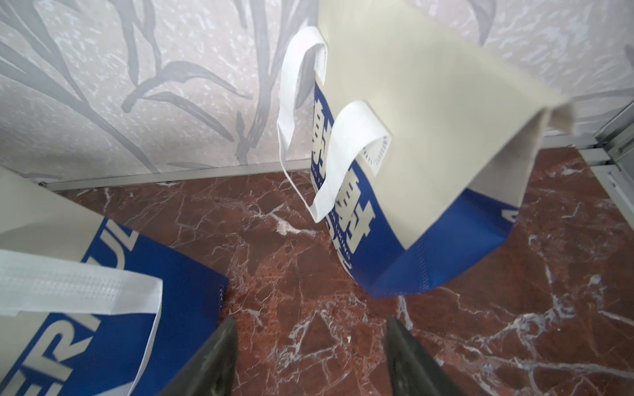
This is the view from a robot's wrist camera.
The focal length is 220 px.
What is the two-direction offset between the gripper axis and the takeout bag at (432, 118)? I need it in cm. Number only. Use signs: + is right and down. [+4.5, -7.6]
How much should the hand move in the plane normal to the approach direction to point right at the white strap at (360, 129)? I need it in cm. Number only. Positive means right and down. [+2.4, -6.7]
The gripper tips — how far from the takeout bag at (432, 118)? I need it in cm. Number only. 9.2
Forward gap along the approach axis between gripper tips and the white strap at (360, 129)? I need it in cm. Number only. 5.3
